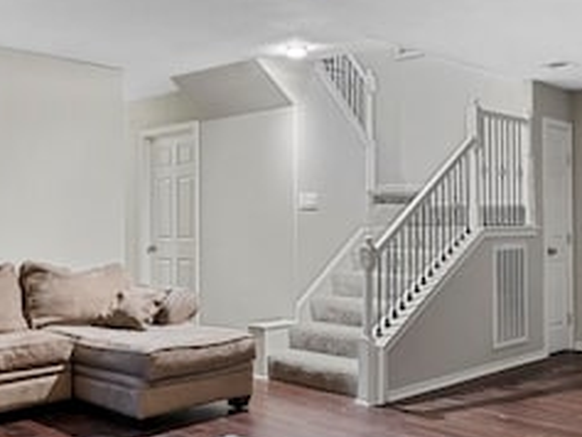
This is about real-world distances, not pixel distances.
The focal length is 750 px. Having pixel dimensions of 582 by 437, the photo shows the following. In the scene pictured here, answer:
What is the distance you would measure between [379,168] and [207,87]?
5.77ft

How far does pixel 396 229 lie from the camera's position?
5232 mm

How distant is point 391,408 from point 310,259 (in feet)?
6.86

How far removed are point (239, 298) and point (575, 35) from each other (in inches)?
144

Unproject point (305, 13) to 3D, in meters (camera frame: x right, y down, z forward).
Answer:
(0.08, -1.29, 4.73)

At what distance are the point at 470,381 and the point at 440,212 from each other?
1.27 metres

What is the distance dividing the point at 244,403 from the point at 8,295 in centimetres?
170

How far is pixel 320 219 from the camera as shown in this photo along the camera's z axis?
21.9ft

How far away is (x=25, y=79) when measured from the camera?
5.48m

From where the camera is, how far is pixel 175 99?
760 centimetres

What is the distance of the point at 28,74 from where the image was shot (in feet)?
18.0

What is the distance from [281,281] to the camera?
6.75m

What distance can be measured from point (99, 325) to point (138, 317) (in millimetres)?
315

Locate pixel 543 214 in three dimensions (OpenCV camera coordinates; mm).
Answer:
(2197, -33, 6732)

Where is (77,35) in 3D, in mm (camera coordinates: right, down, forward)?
(-1473, -1253, 5064)

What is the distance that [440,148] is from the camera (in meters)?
7.54

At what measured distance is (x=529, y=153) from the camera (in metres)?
6.63

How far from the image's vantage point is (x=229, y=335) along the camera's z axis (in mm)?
4725
